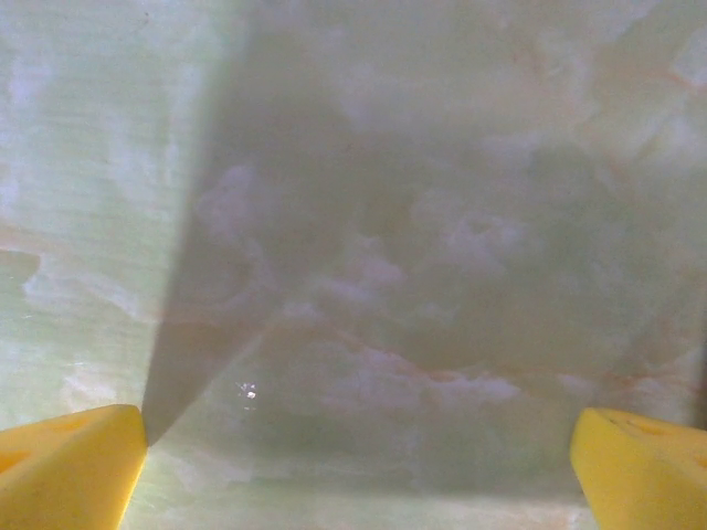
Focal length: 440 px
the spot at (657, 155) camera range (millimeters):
82
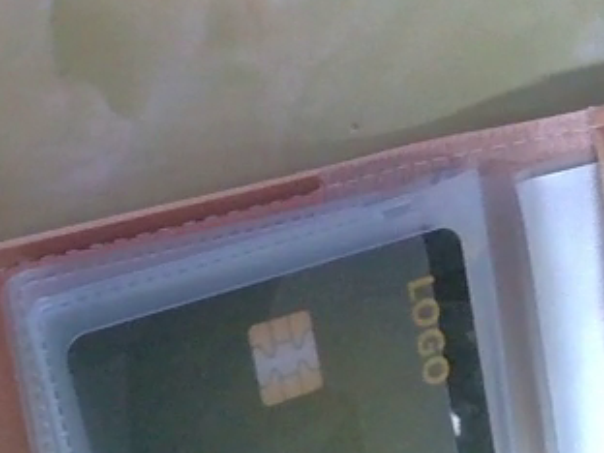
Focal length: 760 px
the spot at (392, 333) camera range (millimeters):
107
